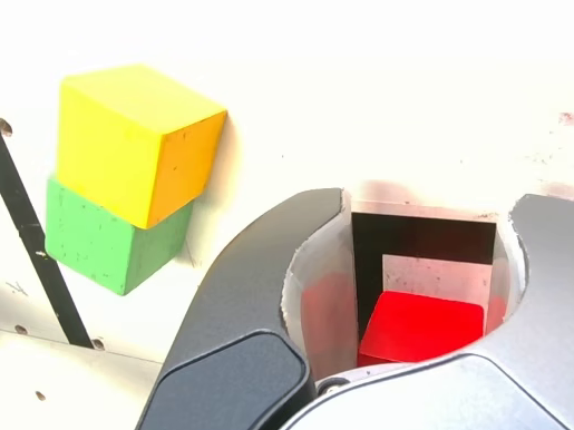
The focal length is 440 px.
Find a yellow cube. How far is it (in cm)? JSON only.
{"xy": [138, 135], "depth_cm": 13.9}
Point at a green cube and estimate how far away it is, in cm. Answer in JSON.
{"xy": [119, 254], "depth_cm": 16.8}
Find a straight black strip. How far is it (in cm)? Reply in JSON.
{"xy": [12, 191], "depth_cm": 22.6}
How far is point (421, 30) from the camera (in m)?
0.14
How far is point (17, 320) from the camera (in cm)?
28.1
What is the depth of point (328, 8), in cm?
14.4
